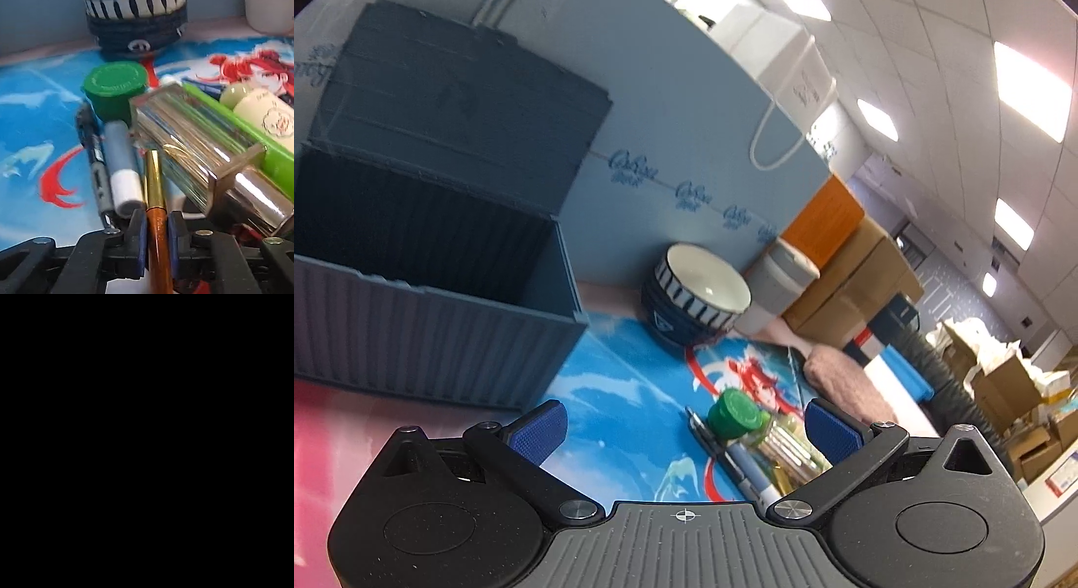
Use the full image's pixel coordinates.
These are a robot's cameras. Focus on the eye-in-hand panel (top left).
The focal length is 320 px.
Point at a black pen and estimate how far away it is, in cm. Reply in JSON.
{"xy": [93, 149], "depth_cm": 22.3}
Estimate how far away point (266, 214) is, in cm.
14.7
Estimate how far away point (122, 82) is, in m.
0.237
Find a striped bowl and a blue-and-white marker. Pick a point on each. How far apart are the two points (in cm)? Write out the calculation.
Striped bowl: pixel (138, 4), depth ≈ 28.5 cm
Blue-and-white marker: pixel (121, 170), depth ≈ 19.3 cm
Offset in the image plane ≈ 14.9 cm
Depth offset = 28.5 - 19.3 = 9.2 cm
Distance = √(offset in the image plane² + depth offset²) = √(14.9² + 9.2²) = 17.5 cm
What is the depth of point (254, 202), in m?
0.152
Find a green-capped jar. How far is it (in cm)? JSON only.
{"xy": [115, 91], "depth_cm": 23.0}
